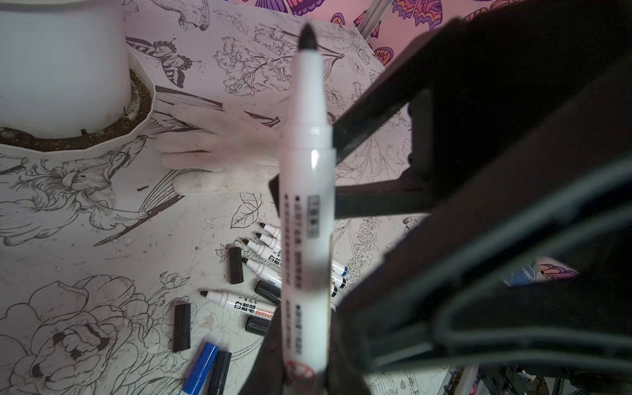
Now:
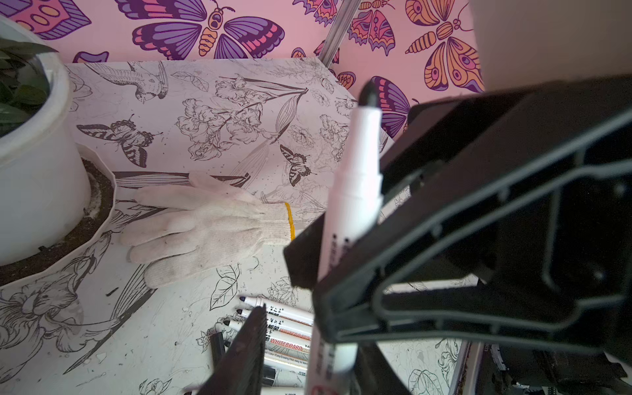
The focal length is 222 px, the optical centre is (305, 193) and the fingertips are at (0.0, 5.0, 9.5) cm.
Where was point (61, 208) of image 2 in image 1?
[104, 94]
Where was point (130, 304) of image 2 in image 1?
[158, 203]
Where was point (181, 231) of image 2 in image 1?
[211, 151]
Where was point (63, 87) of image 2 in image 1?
out of view
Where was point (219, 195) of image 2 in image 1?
[249, 128]
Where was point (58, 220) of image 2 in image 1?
[101, 105]
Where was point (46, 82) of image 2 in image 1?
out of view
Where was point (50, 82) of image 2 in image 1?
out of view
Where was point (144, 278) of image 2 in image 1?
[172, 184]
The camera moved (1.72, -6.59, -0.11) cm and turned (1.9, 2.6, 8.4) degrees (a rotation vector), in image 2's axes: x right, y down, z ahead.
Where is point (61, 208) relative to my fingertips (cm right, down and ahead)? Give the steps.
In image 1: (104, 94)
Lens distortion: small, but non-square pixels can throw off triangulation
Estimated depth ≈ 20.6 cm
Right of the camera ≈ -22.8 cm
Down from the camera ≈ 1.3 cm
From the fingertips = (right, down, depth) − fingertips = (-22.8, 1.3, 20.6) − (0.0, 5.0, 9.5) = (-22.8, -3.7, 11.1) cm
Would the fingertips close on that exact spot? no
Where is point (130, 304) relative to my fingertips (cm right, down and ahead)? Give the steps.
In image 1: (158, 203)
Lens distortion: small, but non-square pixels can throw off triangulation
Estimated depth ≈ 22.8 cm
Right of the camera ≈ -18.0 cm
Down from the camera ≈ 10.7 cm
From the fingertips = (right, down, depth) − fingertips = (-18.0, 10.7, 22.8) − (0.0, 5.0, 9.5) = (-18.0, 5.7, 13.3) cm
Would the fingertips close on that exact spot? no
